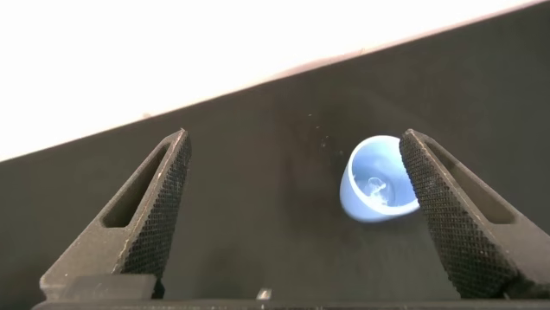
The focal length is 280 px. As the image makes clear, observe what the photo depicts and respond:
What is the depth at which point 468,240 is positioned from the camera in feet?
0.260

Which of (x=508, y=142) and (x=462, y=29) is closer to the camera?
(x=508, y=142)

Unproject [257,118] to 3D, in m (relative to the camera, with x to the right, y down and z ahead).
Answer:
(-0.027, -0.055, 0.420)

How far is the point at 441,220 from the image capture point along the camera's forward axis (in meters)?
0.093

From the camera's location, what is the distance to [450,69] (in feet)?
1.486

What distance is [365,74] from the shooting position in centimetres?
45.1

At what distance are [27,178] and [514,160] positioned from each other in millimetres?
693

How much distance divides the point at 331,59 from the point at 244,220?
29.8 centimetres

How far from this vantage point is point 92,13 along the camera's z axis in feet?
0.987

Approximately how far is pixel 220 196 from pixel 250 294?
0.409 feet

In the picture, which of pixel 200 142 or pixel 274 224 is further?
pixel 200 142

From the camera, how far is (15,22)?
282mm

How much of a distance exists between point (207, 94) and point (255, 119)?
92 mm

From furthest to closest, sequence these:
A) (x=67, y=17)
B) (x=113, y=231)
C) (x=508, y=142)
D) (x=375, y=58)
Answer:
1. (x=375, y=58)
2. (x=508, y=142)
3. (x=67, y=17)
4. (x=113, y=231)

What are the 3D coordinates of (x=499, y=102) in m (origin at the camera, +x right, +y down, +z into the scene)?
(0.341, -0.079, 0.426)

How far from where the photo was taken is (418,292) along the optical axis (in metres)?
0.319

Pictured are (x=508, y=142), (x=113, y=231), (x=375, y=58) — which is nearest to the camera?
(x=113, y=231)

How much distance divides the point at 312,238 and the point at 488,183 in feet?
0.809

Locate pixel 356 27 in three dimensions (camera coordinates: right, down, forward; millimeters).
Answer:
(134, -209, 458)

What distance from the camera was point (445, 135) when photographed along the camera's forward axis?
15.88 inches

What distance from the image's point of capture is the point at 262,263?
0.335 meters

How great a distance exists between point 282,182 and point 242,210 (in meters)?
0.065

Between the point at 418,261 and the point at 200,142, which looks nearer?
the point at 418,261
